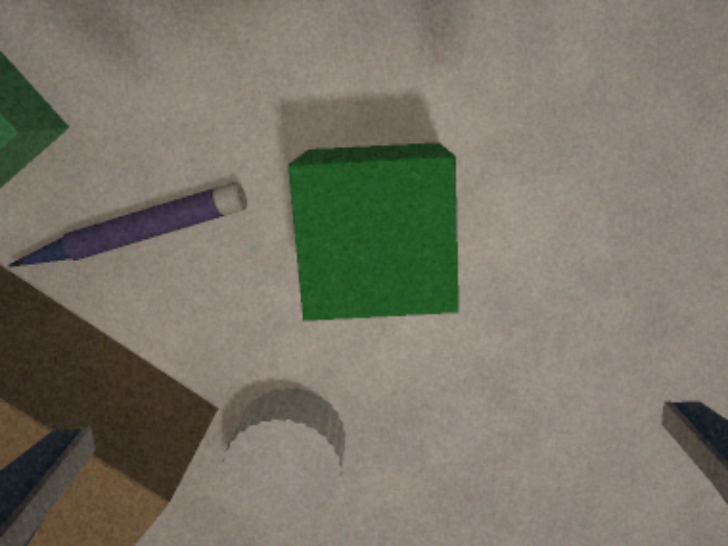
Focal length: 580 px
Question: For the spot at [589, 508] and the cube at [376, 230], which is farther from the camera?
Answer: the spot at [589, 508]

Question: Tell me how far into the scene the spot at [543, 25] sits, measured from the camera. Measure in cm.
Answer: I'd estimate 23.9 cm.

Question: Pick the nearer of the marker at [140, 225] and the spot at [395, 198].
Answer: The spot at [395, 198], it seems.

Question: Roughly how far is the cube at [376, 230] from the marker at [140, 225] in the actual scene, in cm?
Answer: Roughly 11.4 cm in a straight line.

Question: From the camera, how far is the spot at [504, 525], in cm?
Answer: I'd estimate 31.6 cm.

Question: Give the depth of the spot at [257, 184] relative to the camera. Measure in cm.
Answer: 26.4 cm from the camera.

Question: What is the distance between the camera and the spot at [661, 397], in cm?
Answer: It's roughly 29.0 cm from the lens.

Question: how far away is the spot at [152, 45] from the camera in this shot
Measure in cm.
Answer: 24.7 cm from the camera.

